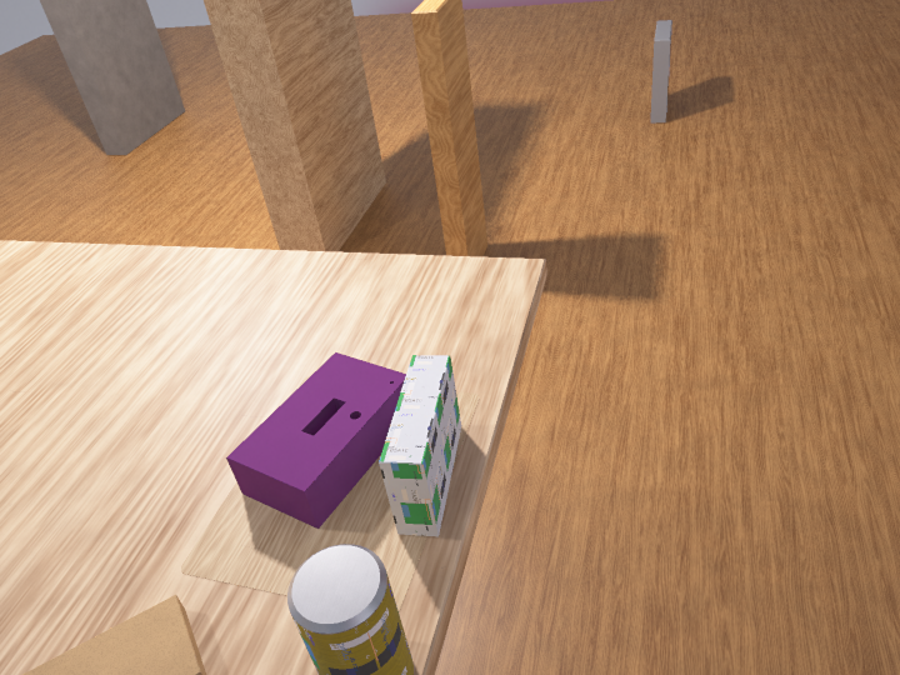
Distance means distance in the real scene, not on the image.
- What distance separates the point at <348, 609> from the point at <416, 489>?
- 15.8 centimetres
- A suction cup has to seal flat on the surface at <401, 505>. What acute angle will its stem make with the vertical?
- 90°
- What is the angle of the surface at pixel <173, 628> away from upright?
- 90°
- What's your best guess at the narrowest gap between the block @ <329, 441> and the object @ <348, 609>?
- 12.0 centimetres
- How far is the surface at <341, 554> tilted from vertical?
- 90°
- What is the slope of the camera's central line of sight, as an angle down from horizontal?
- 37°
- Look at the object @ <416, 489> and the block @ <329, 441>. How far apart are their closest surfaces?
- 2.0 centimetres
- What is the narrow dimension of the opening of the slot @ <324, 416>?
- 1.6 centimetres
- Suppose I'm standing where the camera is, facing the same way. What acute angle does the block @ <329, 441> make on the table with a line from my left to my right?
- 59°
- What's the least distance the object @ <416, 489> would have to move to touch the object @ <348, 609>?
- 9.5 centimetres
